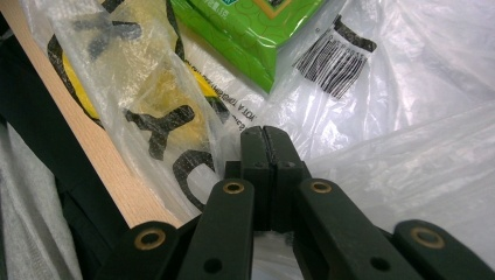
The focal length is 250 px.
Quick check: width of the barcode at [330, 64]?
Roughly 24 mm
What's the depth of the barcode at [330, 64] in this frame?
Roughly 110 mm
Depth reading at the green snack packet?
Roughly 107 mm
